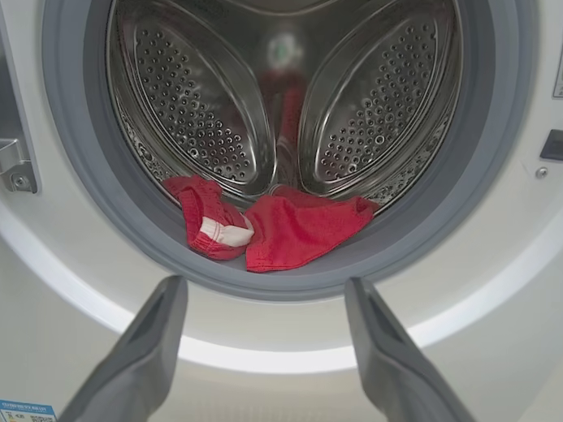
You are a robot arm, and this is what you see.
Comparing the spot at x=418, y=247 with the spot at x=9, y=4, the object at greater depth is the spot at x=418, y=247.
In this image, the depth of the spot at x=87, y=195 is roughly 32.3 centimetres.
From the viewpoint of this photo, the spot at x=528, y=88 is 27.3 centimetres away.
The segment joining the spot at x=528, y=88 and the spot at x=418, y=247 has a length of 13.6 centimetres.
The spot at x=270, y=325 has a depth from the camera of 36.8 centimetres.
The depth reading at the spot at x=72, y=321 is 36.5 centimetres.
